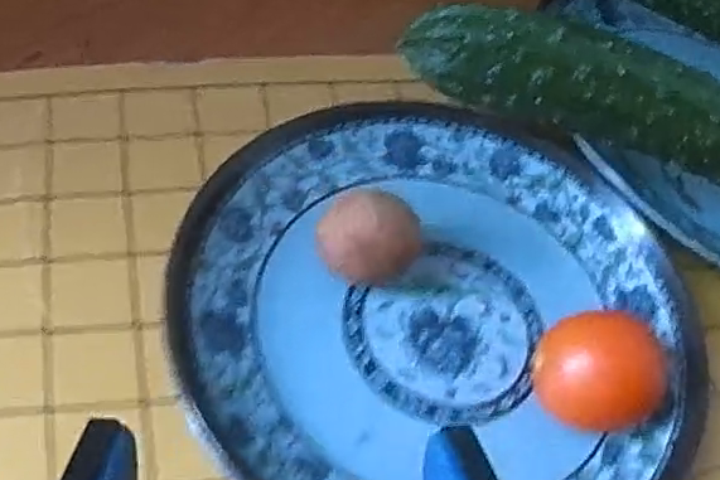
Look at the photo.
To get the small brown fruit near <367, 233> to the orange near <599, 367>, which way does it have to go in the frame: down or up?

Down

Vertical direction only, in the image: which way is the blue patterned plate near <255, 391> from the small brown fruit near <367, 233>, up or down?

Down

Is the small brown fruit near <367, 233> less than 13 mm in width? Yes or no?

No

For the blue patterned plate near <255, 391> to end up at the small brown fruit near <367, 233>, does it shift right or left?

Right

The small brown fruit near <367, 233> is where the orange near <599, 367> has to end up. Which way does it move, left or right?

Left

